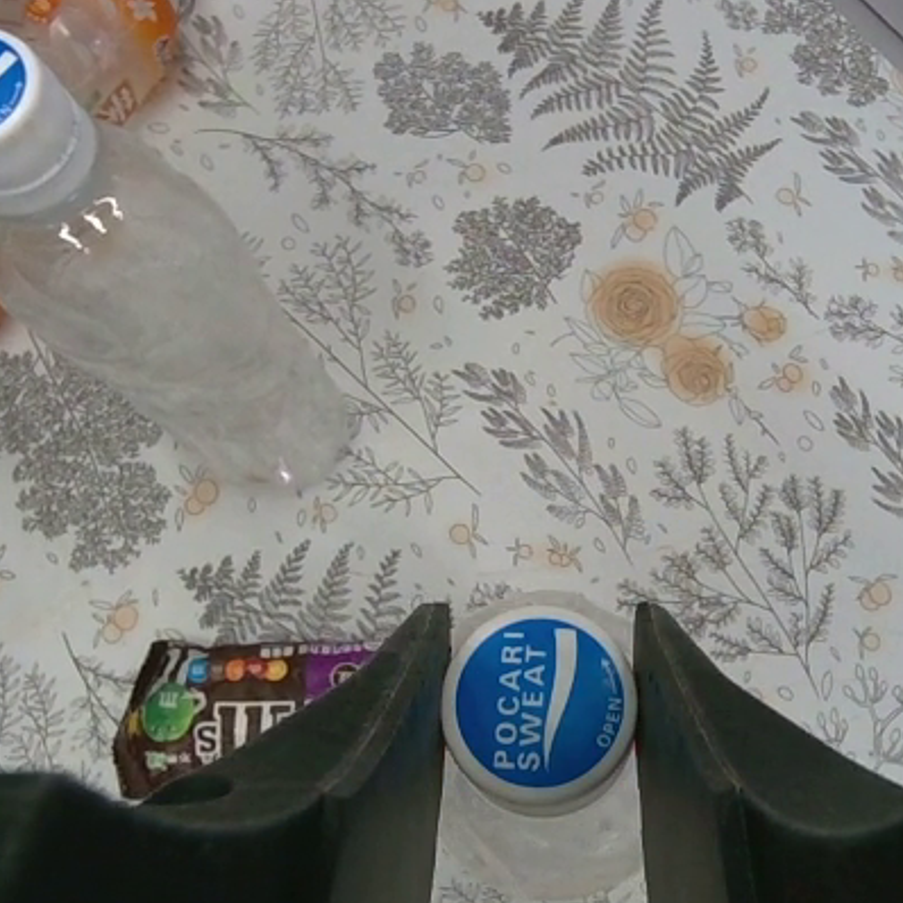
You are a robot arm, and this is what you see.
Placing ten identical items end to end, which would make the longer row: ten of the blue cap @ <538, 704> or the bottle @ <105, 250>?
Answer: the bottle
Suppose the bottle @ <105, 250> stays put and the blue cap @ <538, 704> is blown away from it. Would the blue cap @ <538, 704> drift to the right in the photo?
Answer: yes
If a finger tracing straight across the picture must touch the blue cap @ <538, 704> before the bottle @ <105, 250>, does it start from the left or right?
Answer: right
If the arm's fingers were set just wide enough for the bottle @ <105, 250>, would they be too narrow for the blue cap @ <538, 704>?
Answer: no
